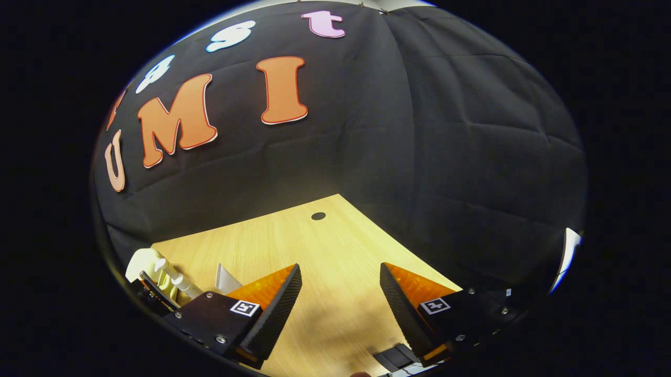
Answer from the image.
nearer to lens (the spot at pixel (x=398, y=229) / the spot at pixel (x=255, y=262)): spot at pixel (x=255, y=262)
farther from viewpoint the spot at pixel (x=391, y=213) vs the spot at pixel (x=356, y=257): spot at pixel (x=391, y=213)
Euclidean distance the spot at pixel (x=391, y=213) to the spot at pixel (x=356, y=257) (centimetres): 50.8
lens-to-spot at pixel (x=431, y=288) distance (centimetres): 8.5
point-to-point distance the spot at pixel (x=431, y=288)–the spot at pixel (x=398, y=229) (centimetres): 85.8
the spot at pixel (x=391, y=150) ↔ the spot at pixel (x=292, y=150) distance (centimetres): 41.7
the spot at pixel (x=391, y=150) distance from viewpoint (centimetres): 69.2
